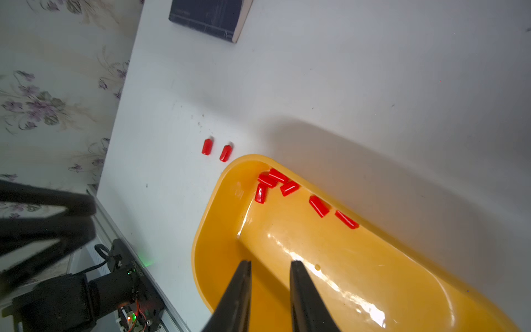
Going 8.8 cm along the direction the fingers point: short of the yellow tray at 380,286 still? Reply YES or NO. NO
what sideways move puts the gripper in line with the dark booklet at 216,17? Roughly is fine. 8 cm to the left
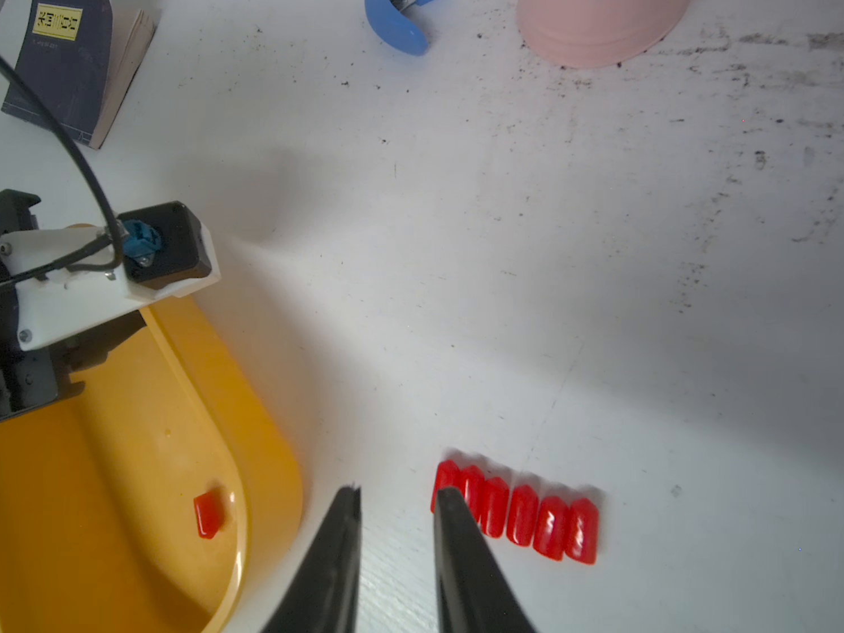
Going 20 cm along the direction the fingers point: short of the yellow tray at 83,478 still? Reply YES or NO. NO
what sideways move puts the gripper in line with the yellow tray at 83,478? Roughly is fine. 21 cm to the left
